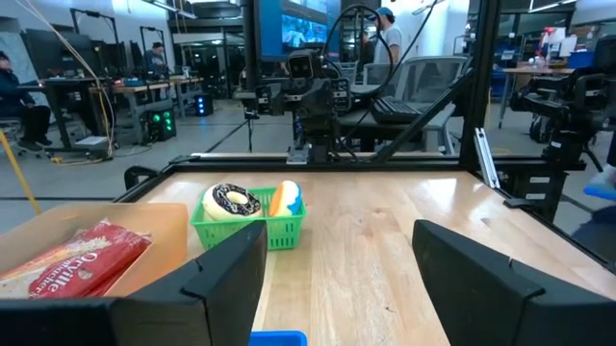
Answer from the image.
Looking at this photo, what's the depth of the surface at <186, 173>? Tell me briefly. The distance between the lens and the surface at <186, 173> is 0.8 m.
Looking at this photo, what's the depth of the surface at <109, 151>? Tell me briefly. The distance between the lens and the surface at <109, 151> is 4.0 m.
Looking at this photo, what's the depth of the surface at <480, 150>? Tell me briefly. The distance between the lens and the surface at <480, 150> is 0.7 m.
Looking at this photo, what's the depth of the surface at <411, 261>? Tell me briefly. The distance between the lens and the surface at <411, 261> is 0.4 m.
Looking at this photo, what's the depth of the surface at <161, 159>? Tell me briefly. The distance between the lens and the surface at <161, 159> is 3.8 m.
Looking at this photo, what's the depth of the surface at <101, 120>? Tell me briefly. The distance between the lens and the surface at <101, 120> is 4.3 m.
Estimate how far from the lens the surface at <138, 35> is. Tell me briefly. The z-distance from the camera to the surface at <138, 35> is 4.9 m.
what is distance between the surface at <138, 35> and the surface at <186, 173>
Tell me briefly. Straight-line distance, the surface at <138, 35> to the surface at <186, 173>: 5.3 m.
